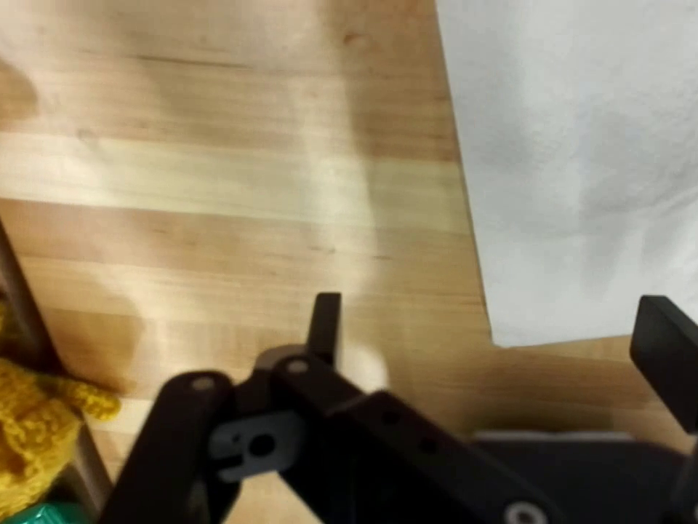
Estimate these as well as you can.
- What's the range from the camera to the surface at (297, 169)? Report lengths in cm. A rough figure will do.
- About 18 cm
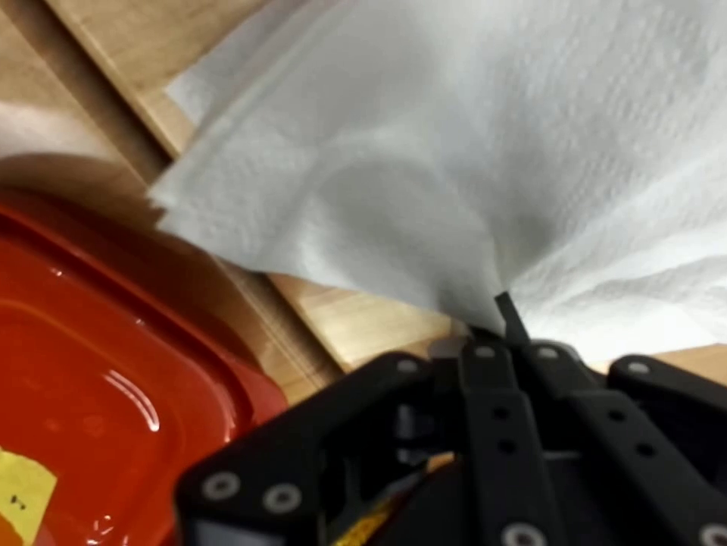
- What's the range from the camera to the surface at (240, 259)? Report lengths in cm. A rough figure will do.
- About 15 cm
